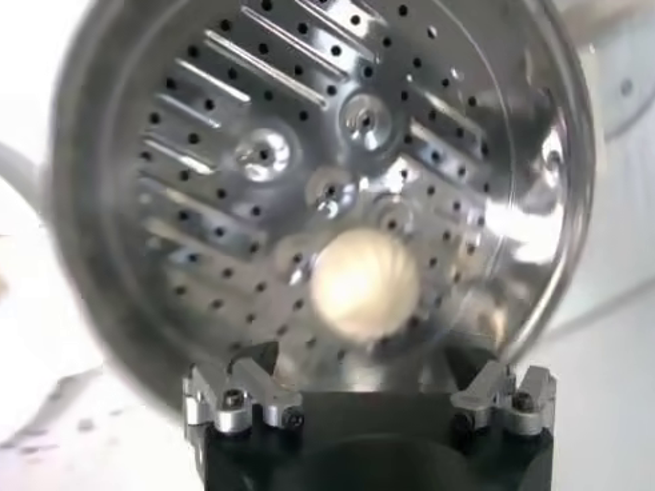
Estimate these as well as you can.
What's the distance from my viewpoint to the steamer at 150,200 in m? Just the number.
0.273
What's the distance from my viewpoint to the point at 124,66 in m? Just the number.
0.236
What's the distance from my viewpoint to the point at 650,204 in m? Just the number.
0.540
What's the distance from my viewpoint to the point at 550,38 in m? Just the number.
0.238
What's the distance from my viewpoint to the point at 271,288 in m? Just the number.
0.302
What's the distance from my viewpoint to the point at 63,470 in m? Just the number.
0.448
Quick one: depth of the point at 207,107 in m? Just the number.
0.267
